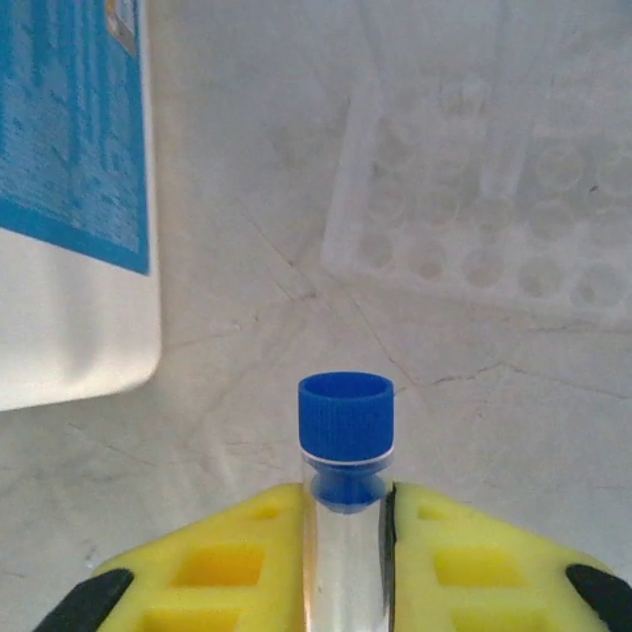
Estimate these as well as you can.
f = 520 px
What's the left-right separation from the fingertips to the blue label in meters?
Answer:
0.098 left
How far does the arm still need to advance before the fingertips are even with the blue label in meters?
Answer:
0.103
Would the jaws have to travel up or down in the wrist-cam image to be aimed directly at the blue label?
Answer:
up
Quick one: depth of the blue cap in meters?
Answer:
0.076
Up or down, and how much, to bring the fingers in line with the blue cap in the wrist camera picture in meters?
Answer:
0.027 up
